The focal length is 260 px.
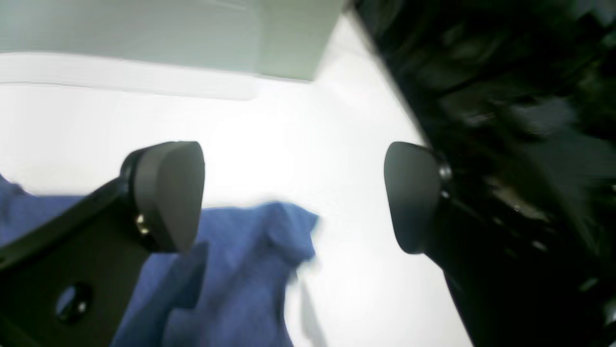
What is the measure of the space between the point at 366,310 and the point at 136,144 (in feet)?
0.94

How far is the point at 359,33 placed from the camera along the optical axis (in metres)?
0.62

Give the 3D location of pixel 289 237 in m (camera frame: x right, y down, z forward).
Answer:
(-0.018, 0.062, 0.257)

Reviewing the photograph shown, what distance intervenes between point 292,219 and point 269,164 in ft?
0.27

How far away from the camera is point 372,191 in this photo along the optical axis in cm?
34.0

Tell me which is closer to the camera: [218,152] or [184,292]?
[184,292]

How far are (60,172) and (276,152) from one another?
211 millimetres

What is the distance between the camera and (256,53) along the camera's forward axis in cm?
37.4

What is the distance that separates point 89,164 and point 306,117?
25.7 cm

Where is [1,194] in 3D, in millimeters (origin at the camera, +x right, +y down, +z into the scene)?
(-237, 16, 199)

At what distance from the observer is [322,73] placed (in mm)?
466

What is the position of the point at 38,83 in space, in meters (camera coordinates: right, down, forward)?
(-0.295, -0.099, 0.284)

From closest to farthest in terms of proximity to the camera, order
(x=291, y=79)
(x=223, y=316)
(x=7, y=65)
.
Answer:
(x=223, y=316)
(x=7, y=65)
(x=291, y=79)

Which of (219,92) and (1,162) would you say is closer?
(1,162)

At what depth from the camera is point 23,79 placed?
0.28 metres

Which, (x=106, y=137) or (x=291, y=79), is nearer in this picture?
(x=106, y=137)

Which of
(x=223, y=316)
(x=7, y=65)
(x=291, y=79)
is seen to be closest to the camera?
(x=223, y=316)

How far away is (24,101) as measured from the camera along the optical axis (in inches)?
10.50

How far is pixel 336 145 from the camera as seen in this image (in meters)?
0.37

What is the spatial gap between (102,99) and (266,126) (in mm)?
188

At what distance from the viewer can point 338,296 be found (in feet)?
0.82

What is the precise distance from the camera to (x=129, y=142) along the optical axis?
27.7 cm

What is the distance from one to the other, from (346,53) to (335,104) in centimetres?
18.0
